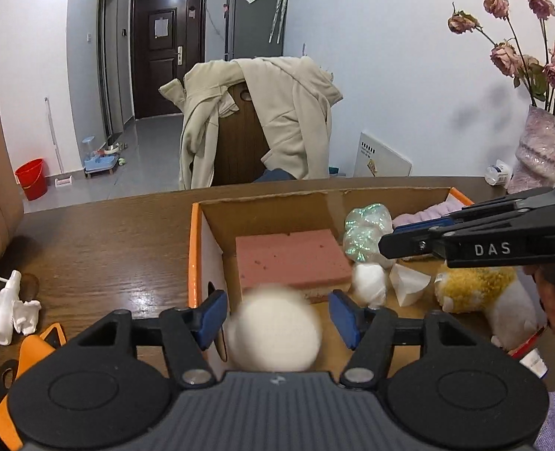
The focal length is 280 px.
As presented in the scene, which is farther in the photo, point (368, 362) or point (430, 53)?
point (430, 53)

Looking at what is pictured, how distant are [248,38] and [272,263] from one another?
274.5 centimetres

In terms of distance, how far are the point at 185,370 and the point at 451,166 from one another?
1.019m

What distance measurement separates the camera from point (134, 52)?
3.249 meters

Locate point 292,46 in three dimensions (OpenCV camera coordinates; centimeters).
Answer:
(13.5, -163.1, 214.8)

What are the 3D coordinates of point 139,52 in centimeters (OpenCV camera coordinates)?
(-213.4, -266.4, 328.8)

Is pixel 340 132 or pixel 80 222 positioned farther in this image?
pixel 340 132

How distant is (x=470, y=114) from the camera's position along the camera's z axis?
68.9 cm

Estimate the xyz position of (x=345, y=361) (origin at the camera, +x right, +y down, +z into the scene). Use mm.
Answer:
(54, 109, 200)

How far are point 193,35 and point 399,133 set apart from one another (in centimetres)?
386.0

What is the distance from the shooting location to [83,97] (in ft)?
6.459

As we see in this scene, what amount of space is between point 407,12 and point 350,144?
32.81 inches

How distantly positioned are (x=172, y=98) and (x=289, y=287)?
33.00 inches

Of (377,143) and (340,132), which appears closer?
(377,143)

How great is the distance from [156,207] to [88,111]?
2.716m

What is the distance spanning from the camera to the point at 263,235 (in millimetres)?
277

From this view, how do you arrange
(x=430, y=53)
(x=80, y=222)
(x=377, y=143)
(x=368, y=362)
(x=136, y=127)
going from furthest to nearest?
1. (x=136, y=127)
2. (x=377, y=143)
3. (x=430, y=53)
4. (x=80, y=222)
5. (x=368, y=362)

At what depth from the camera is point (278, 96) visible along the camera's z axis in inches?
33.39

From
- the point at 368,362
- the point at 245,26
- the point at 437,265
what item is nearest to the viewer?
the point at 368,362

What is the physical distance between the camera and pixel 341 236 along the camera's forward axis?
32.0 centimetres

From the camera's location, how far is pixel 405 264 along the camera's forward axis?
0.970ft

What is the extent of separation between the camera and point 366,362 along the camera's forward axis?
62mm

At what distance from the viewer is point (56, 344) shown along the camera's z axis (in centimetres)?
17.2
